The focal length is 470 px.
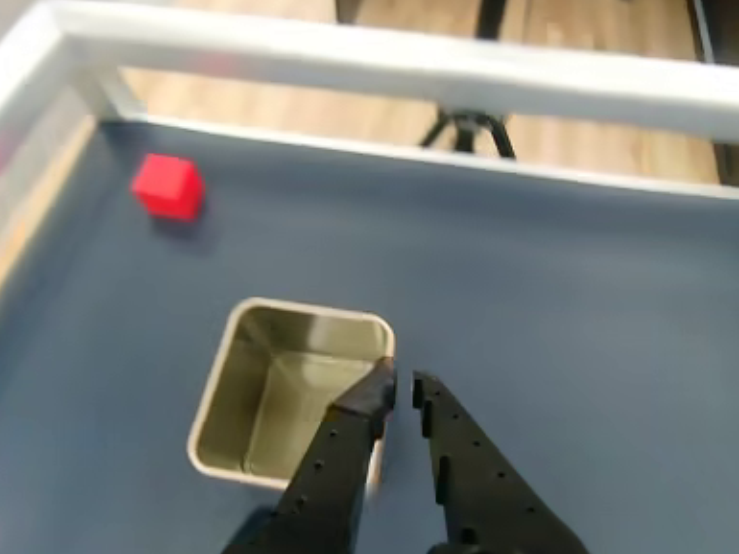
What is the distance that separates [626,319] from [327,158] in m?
0.210

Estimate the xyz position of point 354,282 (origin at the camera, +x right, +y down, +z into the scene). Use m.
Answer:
(-0.009, 0.004, 0.277)

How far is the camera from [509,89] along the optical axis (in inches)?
9.57

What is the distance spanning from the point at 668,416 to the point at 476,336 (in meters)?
0.107

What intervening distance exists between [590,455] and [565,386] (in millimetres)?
35

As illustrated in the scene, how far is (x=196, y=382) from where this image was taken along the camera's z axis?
0.831 feet

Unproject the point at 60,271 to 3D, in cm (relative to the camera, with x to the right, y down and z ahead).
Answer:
(-18.0, -0.3, 28.0)

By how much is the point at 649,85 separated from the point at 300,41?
182 mm

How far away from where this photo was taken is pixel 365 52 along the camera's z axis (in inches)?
9.50

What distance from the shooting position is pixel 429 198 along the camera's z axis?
0.302 m

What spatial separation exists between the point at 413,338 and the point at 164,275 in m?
0.150

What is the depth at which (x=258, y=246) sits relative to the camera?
0.943 feet

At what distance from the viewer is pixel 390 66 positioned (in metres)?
0.242

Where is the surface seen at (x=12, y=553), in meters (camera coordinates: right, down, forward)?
(-0.164, 0.127, 0.222)

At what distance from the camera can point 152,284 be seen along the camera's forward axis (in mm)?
277

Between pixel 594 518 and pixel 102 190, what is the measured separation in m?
0.336

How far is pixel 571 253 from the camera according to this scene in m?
0.285

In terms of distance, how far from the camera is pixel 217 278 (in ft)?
0.914
